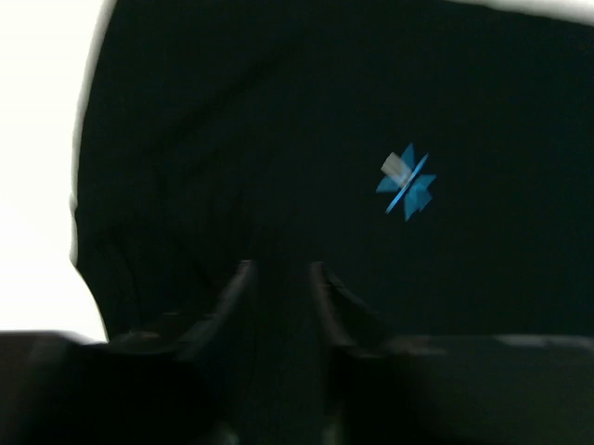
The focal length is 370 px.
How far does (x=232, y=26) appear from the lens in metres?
0.249

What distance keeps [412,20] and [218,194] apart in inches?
8.89

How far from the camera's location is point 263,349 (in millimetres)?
248

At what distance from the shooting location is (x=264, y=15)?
0.839ft

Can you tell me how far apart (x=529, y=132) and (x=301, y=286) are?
0.948 ft

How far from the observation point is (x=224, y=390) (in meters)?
0.085

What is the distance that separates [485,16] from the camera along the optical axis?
13.58 inches

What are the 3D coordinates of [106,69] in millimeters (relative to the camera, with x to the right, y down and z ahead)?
(-116, -96, 222)

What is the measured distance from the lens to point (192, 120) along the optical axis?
240mm

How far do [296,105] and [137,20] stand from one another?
11.5 centimetres

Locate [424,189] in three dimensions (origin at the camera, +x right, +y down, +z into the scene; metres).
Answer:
(0.110, -0.032, 0.311)

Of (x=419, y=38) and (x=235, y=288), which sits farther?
(x=419, y=38)

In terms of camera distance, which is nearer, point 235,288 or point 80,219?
point 235,288

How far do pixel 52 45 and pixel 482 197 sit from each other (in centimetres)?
35.0

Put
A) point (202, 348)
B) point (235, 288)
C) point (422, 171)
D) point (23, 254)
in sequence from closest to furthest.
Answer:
point (202, 348), point (235, 288), point (23, 254), point (422, 171)

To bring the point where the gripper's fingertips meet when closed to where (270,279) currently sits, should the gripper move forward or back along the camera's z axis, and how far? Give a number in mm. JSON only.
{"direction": "forward", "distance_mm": 104}

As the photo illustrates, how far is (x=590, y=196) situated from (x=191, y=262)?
0.431m

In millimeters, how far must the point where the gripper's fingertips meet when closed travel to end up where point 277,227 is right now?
110

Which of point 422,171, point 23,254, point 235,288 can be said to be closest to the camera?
point 235,288

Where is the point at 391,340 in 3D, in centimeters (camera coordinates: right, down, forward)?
(1.8, 2.2, 7.0)

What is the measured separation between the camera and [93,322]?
0.719 ft

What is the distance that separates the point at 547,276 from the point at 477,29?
25.5 cm

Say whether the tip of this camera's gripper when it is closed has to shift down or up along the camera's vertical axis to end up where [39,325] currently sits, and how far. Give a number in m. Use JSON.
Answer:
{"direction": "down", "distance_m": 0.040}

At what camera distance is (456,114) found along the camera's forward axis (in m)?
0.326

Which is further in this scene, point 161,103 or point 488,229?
point 488,229

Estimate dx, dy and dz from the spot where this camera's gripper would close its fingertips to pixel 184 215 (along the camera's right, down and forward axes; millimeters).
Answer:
(-68, -24, 89)

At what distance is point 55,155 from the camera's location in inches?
8.41
